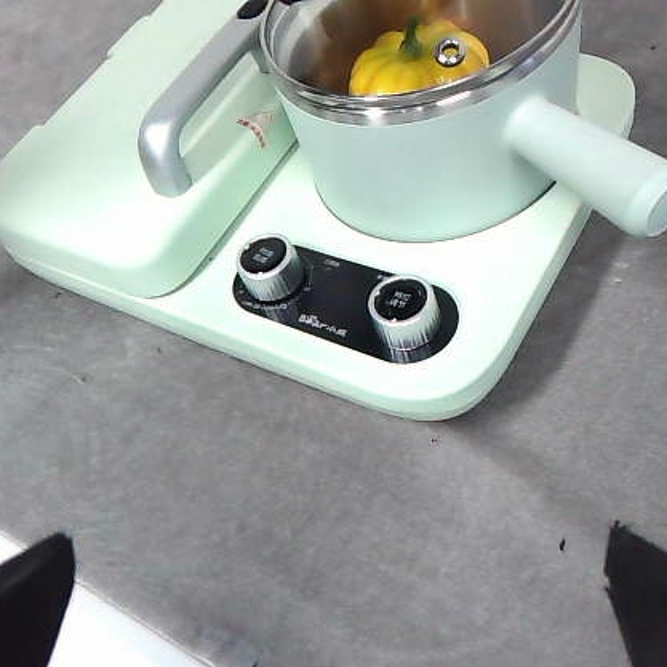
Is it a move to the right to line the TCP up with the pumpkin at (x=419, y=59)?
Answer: yes
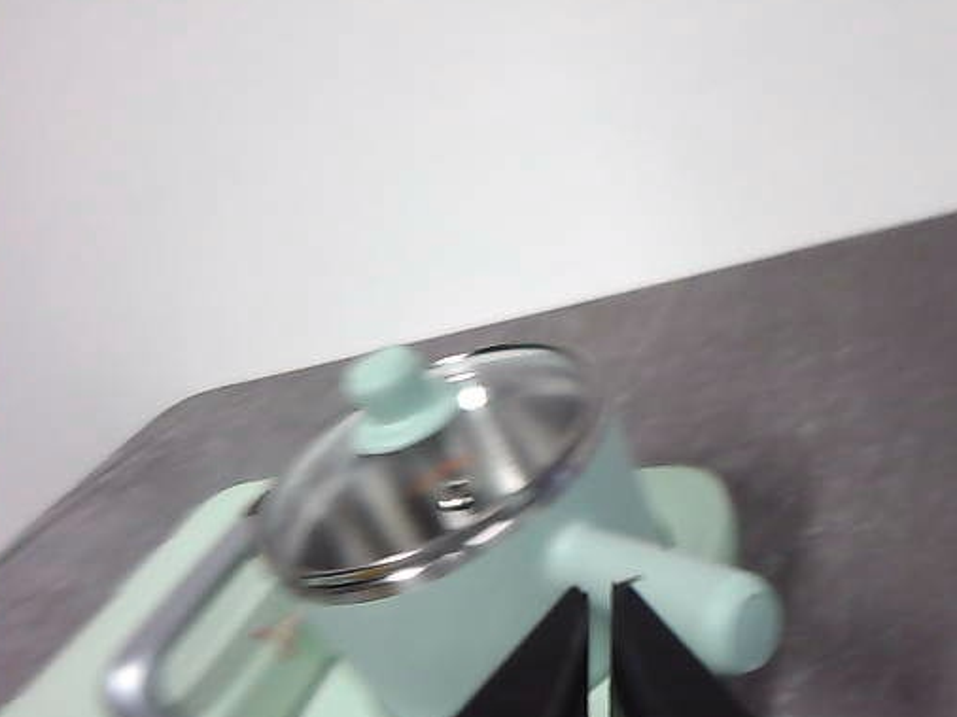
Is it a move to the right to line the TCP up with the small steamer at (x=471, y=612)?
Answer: no
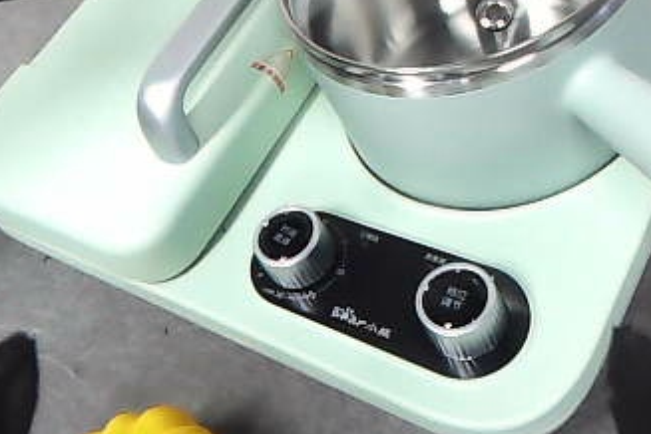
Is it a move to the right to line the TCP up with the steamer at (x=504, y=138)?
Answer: yes
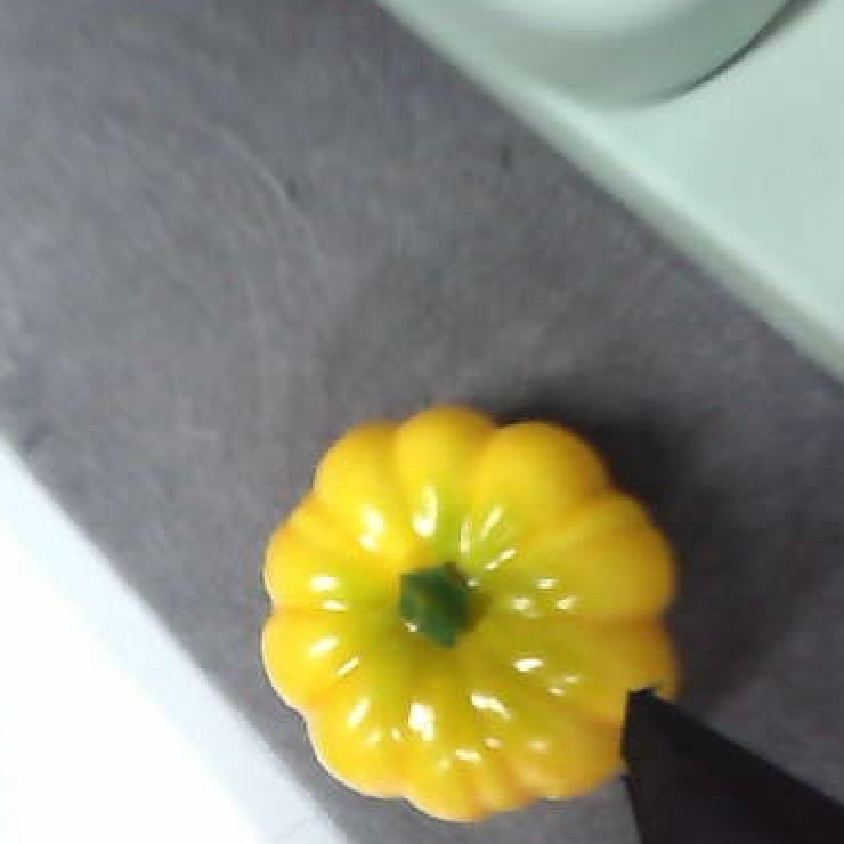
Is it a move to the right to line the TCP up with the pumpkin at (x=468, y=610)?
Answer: yes
